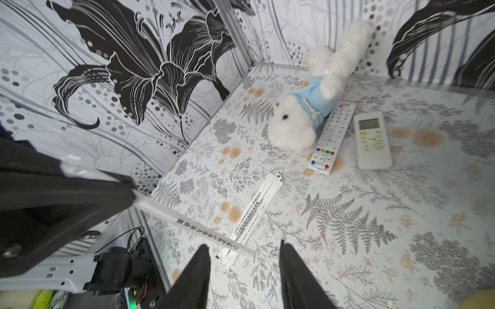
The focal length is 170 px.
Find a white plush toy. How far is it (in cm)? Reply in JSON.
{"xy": [301, 110], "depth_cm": 39.1}
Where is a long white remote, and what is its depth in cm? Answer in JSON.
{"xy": [322, 161], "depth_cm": 39.0}
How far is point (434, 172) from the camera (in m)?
0.305
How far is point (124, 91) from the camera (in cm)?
55.3
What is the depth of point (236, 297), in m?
0.361
